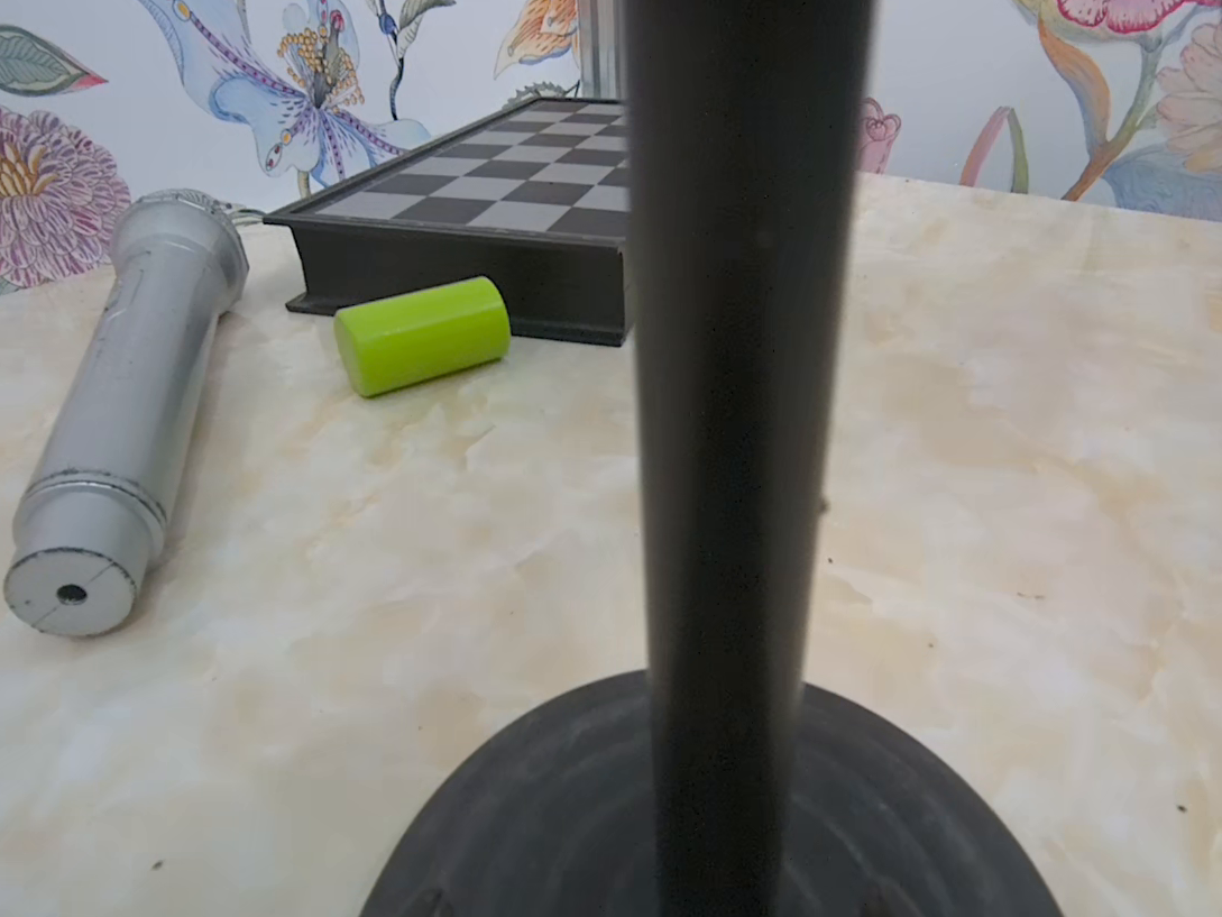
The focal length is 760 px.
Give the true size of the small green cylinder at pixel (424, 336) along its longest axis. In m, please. 0.060 meters
